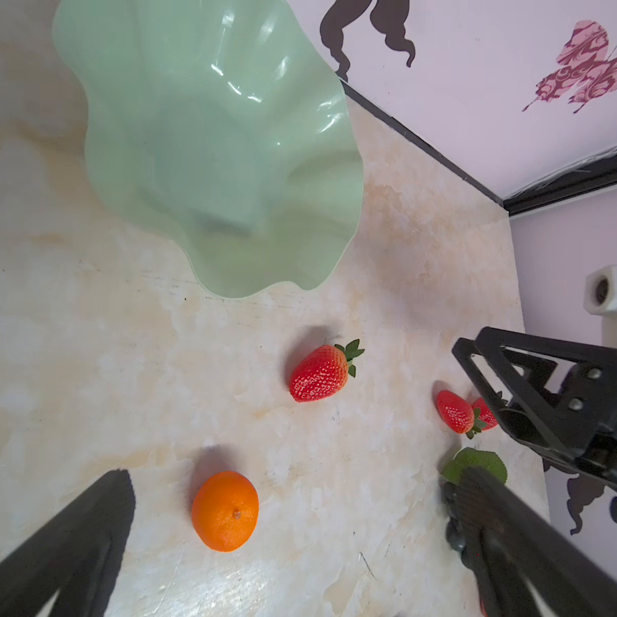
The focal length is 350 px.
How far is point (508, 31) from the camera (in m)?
0.418
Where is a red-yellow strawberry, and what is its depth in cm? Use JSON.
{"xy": [323, 371], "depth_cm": 29.1}
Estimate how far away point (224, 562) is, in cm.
24.1
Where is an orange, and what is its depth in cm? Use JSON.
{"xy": [227, 500], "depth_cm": 21.9}
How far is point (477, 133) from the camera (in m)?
0.583
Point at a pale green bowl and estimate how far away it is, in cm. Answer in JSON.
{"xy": [223, 159], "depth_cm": 29.2}
